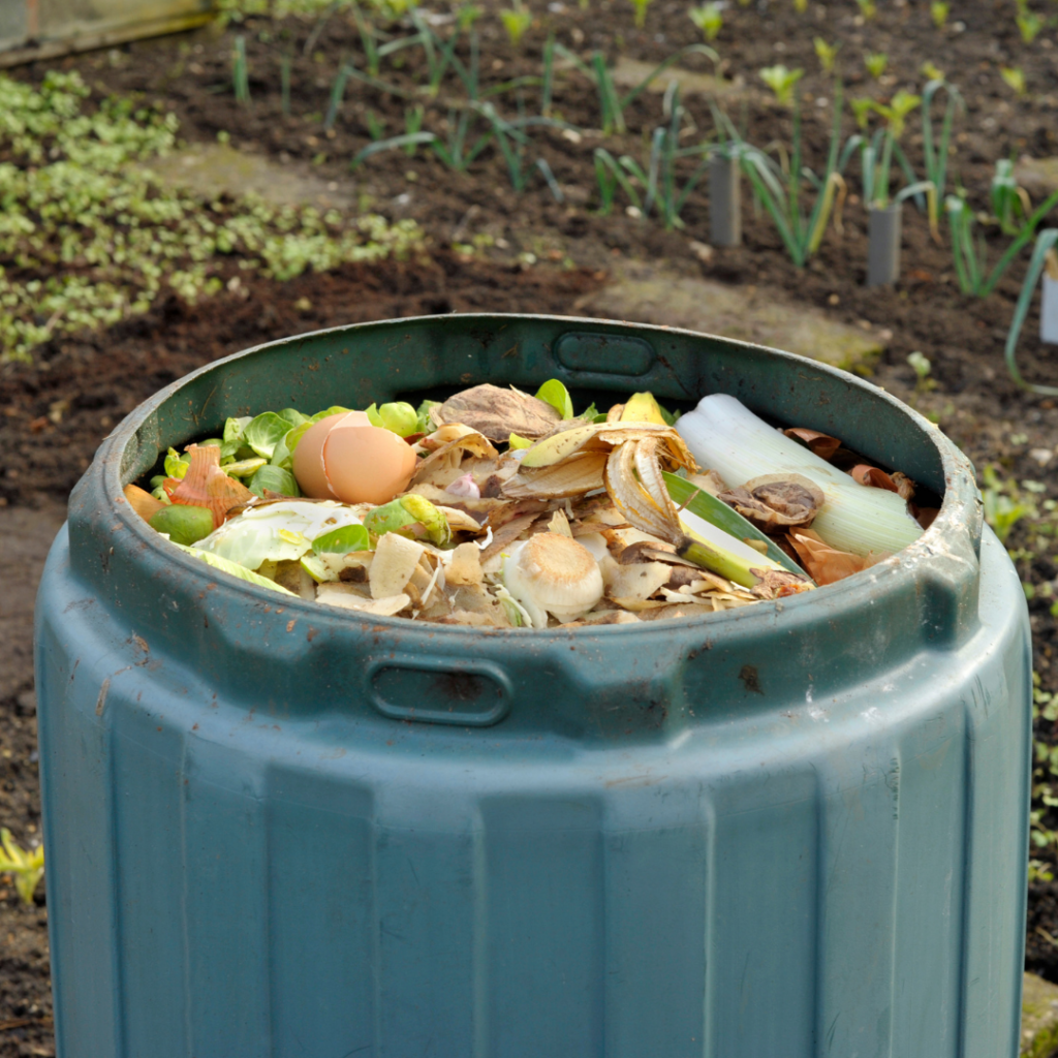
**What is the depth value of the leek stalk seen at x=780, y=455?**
110.9 cm or so.

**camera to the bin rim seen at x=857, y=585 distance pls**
It's about 88.5 cm away.

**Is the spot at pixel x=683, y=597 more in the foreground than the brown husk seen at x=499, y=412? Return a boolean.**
true

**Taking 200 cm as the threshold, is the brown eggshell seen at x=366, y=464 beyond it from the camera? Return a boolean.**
false

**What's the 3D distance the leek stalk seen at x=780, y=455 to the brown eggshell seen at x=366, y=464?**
Around 22.9 cm, point to point.

